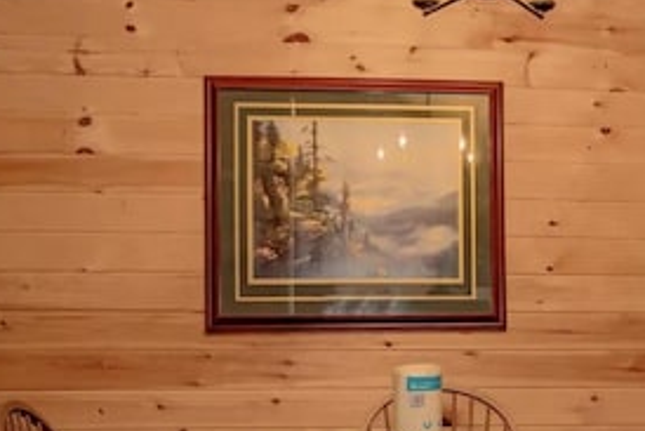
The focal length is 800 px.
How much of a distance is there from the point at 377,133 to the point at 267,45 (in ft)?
1.60

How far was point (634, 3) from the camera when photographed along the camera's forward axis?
9.43ft

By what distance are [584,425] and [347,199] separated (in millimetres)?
1172

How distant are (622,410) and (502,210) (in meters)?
0.85

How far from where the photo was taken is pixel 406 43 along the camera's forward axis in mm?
2915

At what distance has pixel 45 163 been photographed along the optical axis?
9.73 feet

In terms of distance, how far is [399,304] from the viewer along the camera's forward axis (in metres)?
2.79

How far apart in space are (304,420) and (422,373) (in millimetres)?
989

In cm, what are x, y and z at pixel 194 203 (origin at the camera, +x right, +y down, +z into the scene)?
(-43, -3, 291)

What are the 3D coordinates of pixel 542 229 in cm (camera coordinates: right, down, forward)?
(79, 5, 279)

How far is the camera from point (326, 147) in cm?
288

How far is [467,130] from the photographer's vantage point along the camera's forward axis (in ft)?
9.35

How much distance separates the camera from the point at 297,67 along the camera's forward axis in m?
2.94

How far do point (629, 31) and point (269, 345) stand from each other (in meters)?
1.72

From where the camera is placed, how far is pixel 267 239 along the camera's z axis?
2.85m

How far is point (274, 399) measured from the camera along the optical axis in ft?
9.17

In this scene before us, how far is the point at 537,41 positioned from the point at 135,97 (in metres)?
1.42

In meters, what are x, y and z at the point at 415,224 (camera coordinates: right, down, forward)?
(0.33, 0.03, 2.81)
